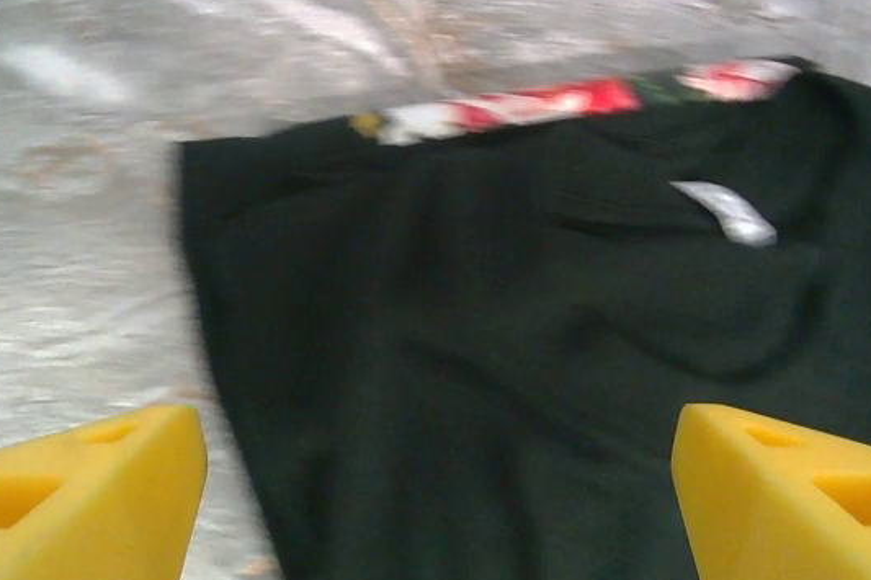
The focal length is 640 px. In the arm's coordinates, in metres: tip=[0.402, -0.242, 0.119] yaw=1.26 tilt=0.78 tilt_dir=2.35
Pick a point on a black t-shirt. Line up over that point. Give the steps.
Black t-shirt: at (553, 361)
Going straight down, the gripper lands at: (306, 401)
Offset right in the picture: about 0.060 m
Offset up in the picture: about 0.010 m
Picture right, in the arm's axes = (cos(yaw), sin(yaw)) = (cos(1.26), sin(1.26)) = (0.306, 0.952)
Picture up, in the arm's axes = (-sin(yaw), cos(yaw)) = (-0.952, 0.306)
Move = offset right * picture right + offset up * picture up = 0.060 * (0.306, 0.952) + 0.010 * (-0.952, 0.306) = (0.009, 0.060) m
Target = tip + move = (0.402, -0.242) + (0.009, 0.060) = (0.411, -0.182) m
Distance to move = sqrt(0.009^2 + 0.060^2) = 0.061 m
Lined up to begin with (within 0.02 m)? 0.061 >= 0.02, so no
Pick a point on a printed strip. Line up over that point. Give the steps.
Printed strip: at (530, 110)
Going straight down, the gripper lands at: (306, 401)
Offset right in the picture: about 0.068 m
Offset up in the picture: about 0.088 m
Picture right, in the arm's axes = (cos(yaw), sin(yaw)) = (cos(1.26), sin(1.26)) = (0.306, 0.952)
Picture up, in the arm's axes = (-sin(yaw), cos(yaw)) = (-0.952, 0.306)
Move = offset right * picture right + offset up * picture up = 0.068 * (0.306, 0.952) + 0.088 * (-0.952, 0.306) = (-0.063, 0.092) m
Target = tip + move = (0.402, -0.242) + (-0.063, 0.092) = (0.339, -0.150) m
Distance to move = sqrt((-0.063)^2 + 0.092^2) = 0.112 m
Lined up to begin with (within 0.02 m)? 0.112 >= 0.02, so no
